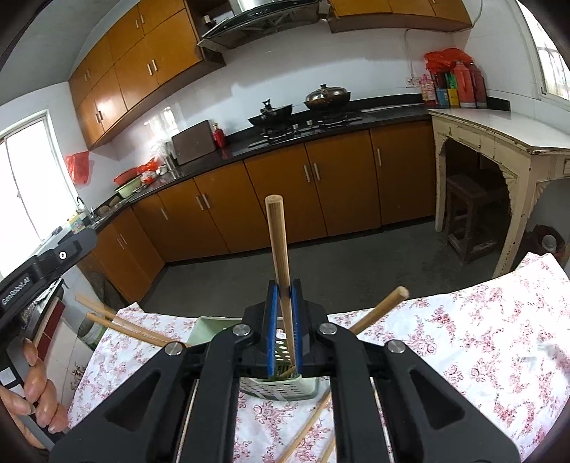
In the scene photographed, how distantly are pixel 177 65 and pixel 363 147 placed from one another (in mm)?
1374

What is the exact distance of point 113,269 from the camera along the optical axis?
4.252 feet

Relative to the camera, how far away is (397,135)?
103.8cm

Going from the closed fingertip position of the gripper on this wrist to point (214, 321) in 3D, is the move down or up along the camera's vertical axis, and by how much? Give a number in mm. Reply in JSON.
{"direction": "down", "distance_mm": 72}

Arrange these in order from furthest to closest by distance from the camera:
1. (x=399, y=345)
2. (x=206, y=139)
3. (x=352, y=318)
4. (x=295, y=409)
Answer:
(x=206, y=139) > (x=352, y=318) > (x=295, y=409) > (x=399, y=345)

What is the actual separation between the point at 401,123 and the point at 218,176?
1.148 m

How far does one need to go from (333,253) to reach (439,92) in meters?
1.499

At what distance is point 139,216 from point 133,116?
3.152 feet

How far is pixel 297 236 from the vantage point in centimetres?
153.2

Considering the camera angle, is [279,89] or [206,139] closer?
[279,89]

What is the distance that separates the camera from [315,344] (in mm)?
71

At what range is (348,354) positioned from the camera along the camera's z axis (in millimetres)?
61

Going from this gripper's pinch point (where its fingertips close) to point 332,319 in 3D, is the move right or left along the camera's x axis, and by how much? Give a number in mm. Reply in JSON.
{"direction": "right", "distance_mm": 81}

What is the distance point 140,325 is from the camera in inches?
17.70

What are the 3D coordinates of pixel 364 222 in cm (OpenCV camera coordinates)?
(53.5, -5.9, 140.5)

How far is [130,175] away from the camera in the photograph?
175.0 cm

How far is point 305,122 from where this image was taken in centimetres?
128.7

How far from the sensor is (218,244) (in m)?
1.661

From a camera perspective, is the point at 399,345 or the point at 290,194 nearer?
the point at 399,345

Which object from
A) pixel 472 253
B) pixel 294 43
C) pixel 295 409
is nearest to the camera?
pixel 295 409

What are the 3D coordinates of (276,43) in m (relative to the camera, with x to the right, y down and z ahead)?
(-0.059, -1.444, 1.225)

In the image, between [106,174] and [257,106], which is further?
[106,174]

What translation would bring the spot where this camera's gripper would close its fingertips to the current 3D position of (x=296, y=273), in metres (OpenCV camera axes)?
(0.077, 0.228, 1.247)

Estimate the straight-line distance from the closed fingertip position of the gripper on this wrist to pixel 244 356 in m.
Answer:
0.065

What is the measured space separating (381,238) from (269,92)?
4.492 ft

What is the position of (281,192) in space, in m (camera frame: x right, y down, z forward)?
(-0.019, -0.243, 1.343)

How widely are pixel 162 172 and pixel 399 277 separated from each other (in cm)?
214.0
